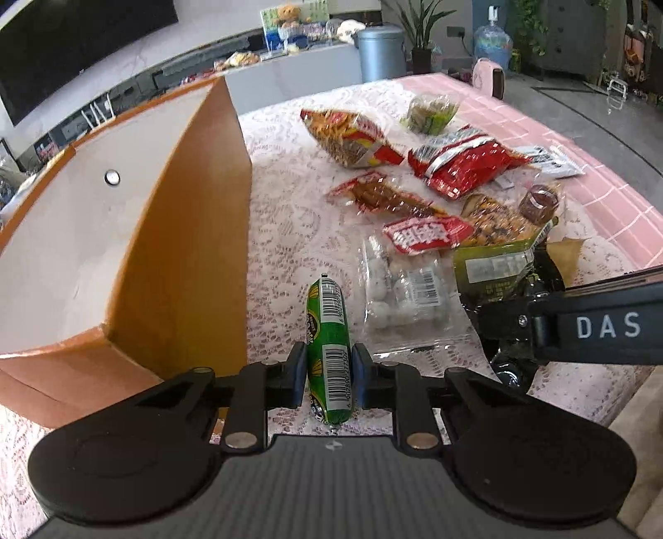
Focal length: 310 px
the spot at pixel column 301, row 496 camera depth: 4.4 cm.
the spot at pixel column 333, row 100 depth (from camera): 44.9 cm.
camera-nearest of the spot at pixel column 226, row 337 and the spot at pixel column 259, row 106: The spot at pixel column 226, row 337.
proximity winner the spot at pixel column 310, row 155 vs the spot at pixel column 138, row 254: The spot at pixel column 138, row 254.
